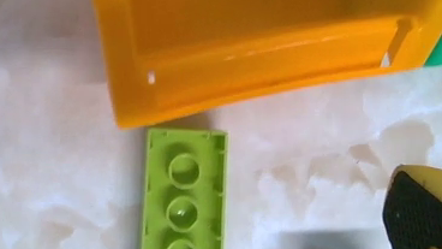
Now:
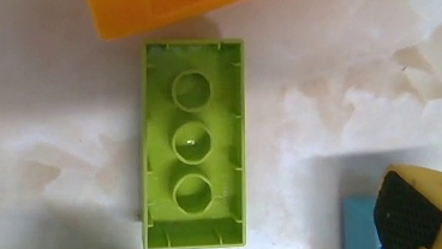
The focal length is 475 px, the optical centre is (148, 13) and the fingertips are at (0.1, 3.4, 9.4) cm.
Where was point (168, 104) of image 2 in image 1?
[165, 180]
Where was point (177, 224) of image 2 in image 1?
out of view
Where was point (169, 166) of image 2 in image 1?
[163, 232]
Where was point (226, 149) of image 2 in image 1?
[209, 221]
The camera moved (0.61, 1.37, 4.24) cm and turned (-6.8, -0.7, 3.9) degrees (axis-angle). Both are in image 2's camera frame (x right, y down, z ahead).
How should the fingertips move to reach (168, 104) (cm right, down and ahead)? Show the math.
In image 1: (165, 180)
Lens distortion: small, but the point shifts too little to triangulate reliably
Depth: about 14.8 cm
Right of the camera = (x - centre x) * depth / focal length = (168 - 148) * 14.8 / 475 = 0.6 cm
Down from the camera = (y - centre y) * depth / focal length = (104 - 13) * 14.8 / 475 = 2.8 cm
From the fingertips = (right, down, depth) - fingertips = (0.6, 2.8, 14.8) - (0.1, 3.4, 9.4) = (0.5, -0.6, 5.4) cm
Is that point where the fingertips would close? no
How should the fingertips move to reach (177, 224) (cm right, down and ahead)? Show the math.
In image 1: out of view, so can't triangulate
Depth: about 14.8 cm
Right of the camera = (x - centre x) * depth / focal length = (177 - 148) * 14.8 / 475 = 0.9 cm
Down from the camera = (y - centre y) * depth / focal length = (224 - 13) * 14.8 / 475 = 6.6 cm
From the fingertips = (right, down, depth) - fingertips = (0.9, 6.6, 14.8) - (0.1, 3.4, 9.4) = (0.8, 3.2, 5.4) cm
Is that point where the fingertips would close? no
